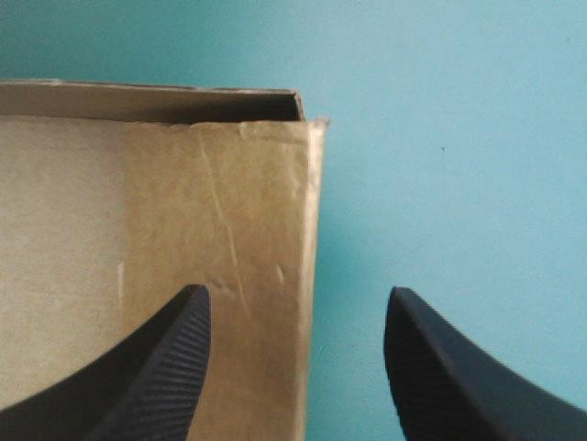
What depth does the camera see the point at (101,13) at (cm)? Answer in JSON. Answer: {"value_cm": 25.0}
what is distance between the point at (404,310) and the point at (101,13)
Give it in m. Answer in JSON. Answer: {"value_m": 0.233}
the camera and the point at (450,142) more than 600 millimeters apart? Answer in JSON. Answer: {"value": false}
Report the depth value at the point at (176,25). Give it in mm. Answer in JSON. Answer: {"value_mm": 249}
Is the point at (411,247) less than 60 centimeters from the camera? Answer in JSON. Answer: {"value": true}
